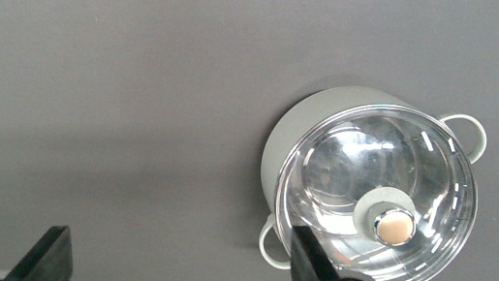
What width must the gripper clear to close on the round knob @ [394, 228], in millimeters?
40 mm
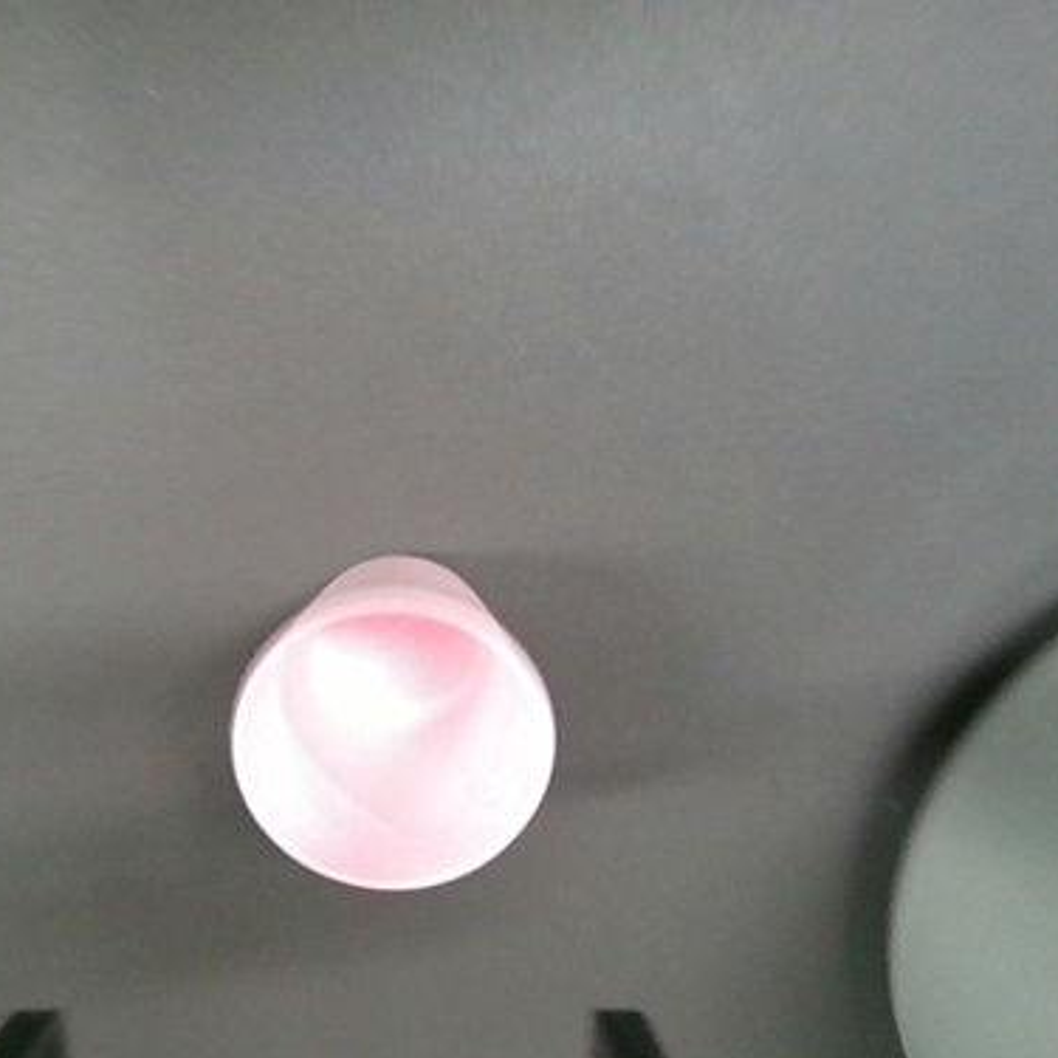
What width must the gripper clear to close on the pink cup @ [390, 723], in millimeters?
72 mm
